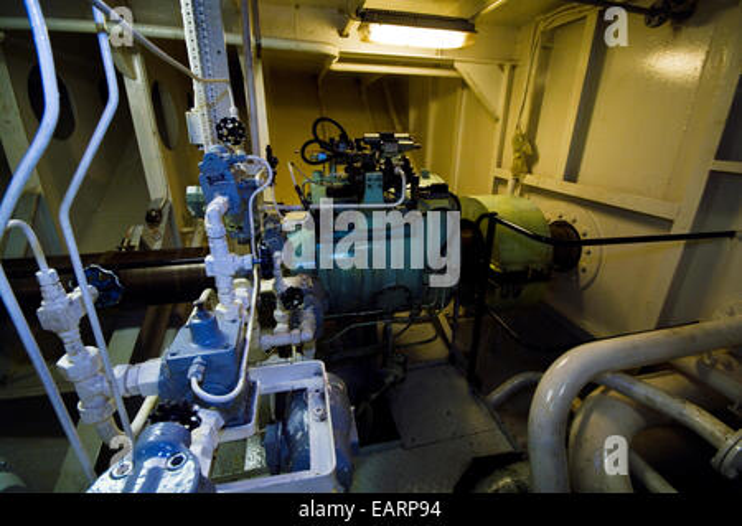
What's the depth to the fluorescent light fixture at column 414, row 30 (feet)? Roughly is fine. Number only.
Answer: 8
